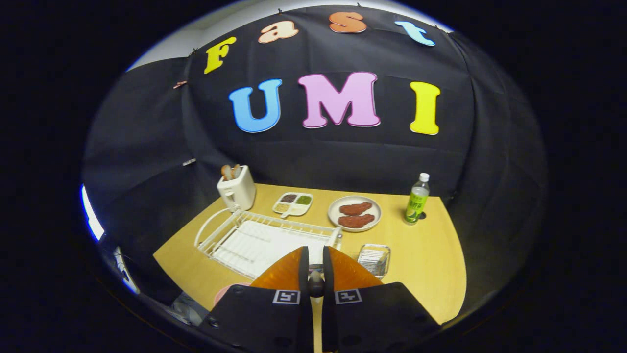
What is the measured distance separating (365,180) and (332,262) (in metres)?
0.726

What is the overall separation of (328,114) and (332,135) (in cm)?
11.0

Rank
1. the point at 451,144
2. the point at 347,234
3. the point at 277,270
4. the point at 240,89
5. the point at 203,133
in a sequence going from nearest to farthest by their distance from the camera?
1. the point at 277,270
2. the point at 347,234
3. the point at 451,144
4. the point at 240,89
5. the point at 203,133

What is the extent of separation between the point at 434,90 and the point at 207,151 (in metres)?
1.399

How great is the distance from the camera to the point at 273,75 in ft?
1.966

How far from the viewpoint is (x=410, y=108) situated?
56.0 cm

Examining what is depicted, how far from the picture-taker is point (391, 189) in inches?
30.97

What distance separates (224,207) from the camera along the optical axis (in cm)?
70.9

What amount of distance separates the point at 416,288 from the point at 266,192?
809 millimetres

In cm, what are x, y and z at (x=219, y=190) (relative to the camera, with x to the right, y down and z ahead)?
(-41.2, 3.9, 58.7)

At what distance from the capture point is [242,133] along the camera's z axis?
2.634 ft

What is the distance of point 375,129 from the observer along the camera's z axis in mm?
653

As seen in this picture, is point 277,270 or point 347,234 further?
point 347,234

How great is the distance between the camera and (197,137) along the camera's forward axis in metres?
0.851

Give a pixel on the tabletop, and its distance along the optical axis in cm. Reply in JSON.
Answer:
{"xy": [421, 255], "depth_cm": 37.5}

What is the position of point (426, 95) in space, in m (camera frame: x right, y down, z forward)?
(0.503, -0.460, 0.501)

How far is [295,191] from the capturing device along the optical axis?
808 millimetres

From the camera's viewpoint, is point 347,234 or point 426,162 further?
point 426,162

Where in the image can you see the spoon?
[316,283]
